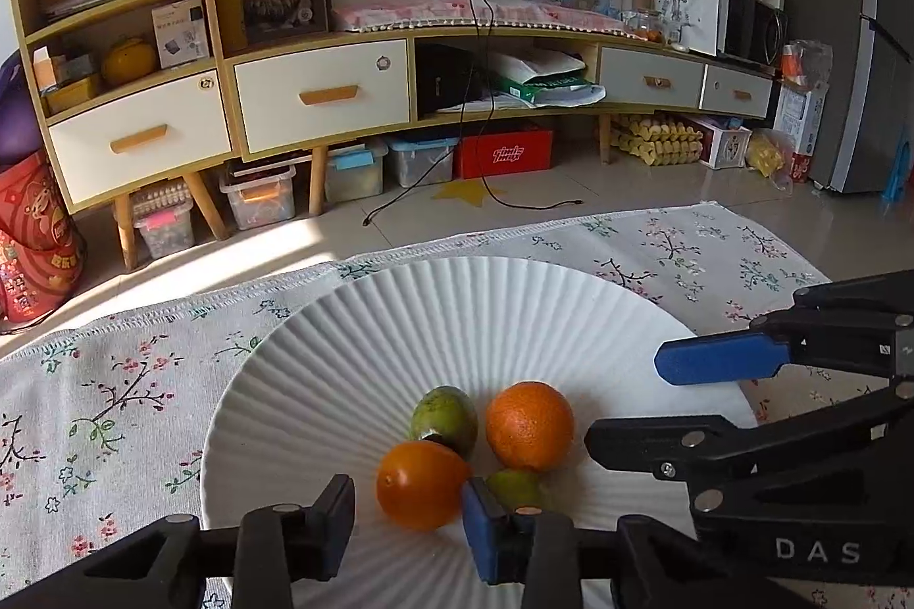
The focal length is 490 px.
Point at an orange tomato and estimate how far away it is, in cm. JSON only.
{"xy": [420, 479], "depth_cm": 16.0}
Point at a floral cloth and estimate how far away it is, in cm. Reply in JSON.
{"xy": [58, 449], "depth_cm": 20.6}
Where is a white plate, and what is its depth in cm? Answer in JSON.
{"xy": [332, 387], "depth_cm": 20.6}
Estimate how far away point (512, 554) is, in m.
0.098
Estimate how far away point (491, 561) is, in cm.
10.0
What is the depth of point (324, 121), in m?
0.915
